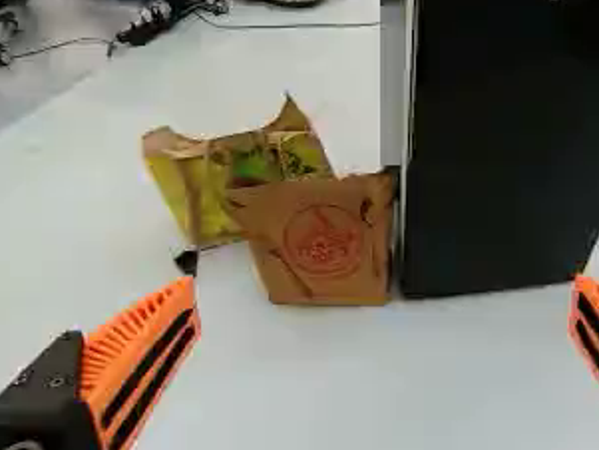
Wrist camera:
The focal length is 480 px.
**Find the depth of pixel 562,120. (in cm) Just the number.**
76.6

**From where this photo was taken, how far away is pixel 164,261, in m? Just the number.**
1.304

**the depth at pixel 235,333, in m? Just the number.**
1.123

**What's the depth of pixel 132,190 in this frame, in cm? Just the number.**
153.5

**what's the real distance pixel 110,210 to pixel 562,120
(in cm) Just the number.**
123.1

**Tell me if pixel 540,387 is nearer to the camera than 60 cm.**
nope

